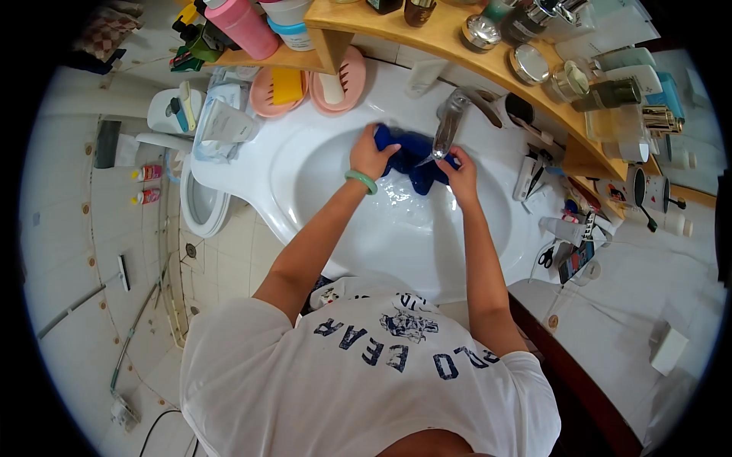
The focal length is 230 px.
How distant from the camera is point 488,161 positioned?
0.505m

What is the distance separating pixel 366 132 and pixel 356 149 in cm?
4.0

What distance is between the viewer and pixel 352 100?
42.0 centimetres

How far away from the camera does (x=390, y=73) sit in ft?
1.429

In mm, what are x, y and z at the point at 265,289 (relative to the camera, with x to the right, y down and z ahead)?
(-161, 88, 303)

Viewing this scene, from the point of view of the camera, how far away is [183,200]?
0.913 m

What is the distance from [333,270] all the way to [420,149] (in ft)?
1.176

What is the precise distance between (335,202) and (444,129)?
239 mm

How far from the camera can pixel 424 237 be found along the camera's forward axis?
2.149 ft

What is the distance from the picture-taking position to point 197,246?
56.48 inches

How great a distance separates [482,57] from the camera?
0.512ft

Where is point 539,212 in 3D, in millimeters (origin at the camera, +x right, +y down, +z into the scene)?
(444, -44, 523)

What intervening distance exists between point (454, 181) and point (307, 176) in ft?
1.041

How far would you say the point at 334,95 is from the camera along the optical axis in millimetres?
419

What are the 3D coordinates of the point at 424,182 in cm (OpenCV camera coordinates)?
(13.0, -12.5, 62.6)

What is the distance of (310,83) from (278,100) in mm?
77

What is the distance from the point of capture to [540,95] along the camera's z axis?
165 mm
